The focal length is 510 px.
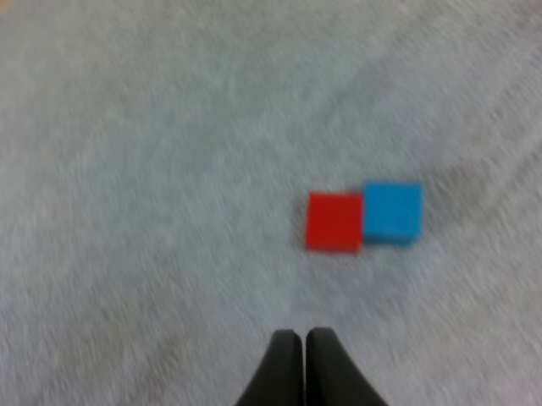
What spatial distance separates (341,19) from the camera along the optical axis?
1.441 ft

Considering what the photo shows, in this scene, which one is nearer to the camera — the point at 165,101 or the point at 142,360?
the point at 142,360

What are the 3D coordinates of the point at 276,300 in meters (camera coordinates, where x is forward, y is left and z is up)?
(0.389, 0.004, -0.067)

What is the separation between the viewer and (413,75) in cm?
42.3

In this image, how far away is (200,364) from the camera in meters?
0.382

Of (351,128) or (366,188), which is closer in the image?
(366,188)

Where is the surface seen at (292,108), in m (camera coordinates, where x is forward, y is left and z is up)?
(0.424, -0.009, 0.085)

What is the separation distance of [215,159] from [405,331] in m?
0.198

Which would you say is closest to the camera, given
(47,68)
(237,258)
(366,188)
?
(366,188)

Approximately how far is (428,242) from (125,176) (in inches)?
9.62

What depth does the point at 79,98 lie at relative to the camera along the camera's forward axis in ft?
1.442

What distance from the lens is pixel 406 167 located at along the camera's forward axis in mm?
405

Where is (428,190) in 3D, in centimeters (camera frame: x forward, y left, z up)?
(39.9, -11.3, 1.7)

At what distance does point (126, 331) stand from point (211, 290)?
0.230 feet

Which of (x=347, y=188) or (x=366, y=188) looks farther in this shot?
(x=347, y=188)

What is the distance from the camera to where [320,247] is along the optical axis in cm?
37.5

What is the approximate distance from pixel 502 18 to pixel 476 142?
0.112m

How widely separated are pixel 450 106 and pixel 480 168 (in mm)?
56

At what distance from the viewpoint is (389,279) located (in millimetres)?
386

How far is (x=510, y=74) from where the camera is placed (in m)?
0.416

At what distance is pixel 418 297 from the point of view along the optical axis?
38.1 centimetres

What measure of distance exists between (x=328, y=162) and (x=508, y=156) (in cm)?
13.8

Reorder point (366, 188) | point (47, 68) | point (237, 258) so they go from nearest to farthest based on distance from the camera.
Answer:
point (366, 188) < point (237, 258) < point (47, 68)
